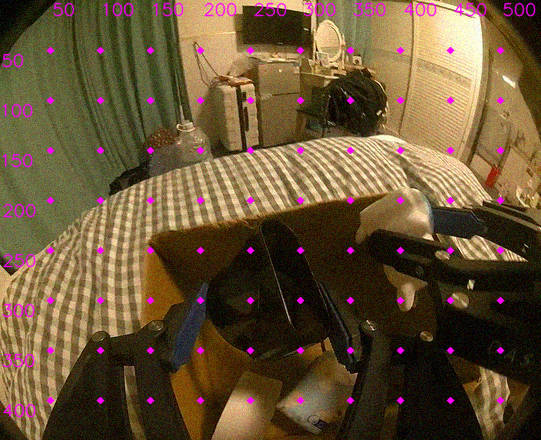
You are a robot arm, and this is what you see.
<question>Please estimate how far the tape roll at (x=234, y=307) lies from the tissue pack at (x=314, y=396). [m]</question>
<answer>0.12 m</answer>
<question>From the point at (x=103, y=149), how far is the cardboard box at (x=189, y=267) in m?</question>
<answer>2.02 m</answer>
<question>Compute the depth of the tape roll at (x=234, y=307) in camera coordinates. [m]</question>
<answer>0.10 m</answer>
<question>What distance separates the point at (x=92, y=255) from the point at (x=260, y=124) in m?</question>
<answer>1.71 m</answer>
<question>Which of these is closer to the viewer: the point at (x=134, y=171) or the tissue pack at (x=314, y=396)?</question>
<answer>the tissue pack at (x=314, y=396)</answer>
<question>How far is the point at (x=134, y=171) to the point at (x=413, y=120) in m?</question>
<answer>3.06 m</answer>
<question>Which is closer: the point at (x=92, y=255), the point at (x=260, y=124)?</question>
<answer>the point at (x=92, y=255)</answer>
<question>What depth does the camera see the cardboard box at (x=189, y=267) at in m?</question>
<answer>0.16 m</answer>
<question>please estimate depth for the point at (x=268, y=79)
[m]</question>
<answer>1.36 m</answer>
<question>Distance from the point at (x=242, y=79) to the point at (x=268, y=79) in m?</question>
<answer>0.21 m</answer>
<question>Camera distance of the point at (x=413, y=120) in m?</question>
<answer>1.66 m</answer>
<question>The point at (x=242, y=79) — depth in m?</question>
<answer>1.32 m</answer>
